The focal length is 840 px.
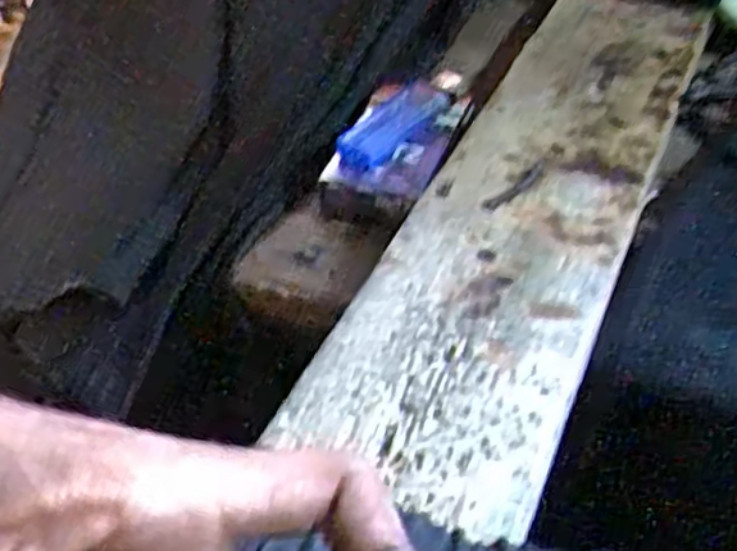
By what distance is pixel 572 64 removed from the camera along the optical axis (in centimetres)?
45.5

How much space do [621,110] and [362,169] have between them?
0.138 metres

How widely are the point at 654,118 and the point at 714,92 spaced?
0.048 m

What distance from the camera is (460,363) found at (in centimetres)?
30.6

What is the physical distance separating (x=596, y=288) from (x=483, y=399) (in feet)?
0.245

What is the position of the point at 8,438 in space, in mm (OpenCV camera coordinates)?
(-74, 34, 175)

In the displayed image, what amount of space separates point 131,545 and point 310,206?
0.256m

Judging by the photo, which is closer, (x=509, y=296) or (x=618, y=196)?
(x=509, y=296)

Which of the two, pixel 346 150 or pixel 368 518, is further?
pixel 346 150

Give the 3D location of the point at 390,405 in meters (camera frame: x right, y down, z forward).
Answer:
(0.008, 0.045, 0.294)

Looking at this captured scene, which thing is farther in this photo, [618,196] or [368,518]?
[618,196]

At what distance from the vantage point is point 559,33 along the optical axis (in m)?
0.491

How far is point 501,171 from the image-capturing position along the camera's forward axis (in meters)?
0.390

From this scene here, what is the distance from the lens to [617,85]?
1.461ft

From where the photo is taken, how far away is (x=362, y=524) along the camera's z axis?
0.609ft

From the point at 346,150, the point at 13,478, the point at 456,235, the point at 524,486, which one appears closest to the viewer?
the point at 13,478

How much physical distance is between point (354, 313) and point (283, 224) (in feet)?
0.329

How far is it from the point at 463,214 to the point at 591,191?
0.193 ft

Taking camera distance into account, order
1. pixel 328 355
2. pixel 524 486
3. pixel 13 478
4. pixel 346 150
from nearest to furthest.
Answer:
1. pixel 13 478
2. pixel 524 486
3. pixel 328 355
4. pixel 346 150

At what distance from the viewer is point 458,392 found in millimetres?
295

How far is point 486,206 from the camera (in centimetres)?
37.1

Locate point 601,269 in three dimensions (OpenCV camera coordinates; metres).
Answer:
(0.095, -0.002, 0.338)

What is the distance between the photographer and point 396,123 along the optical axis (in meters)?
0.411
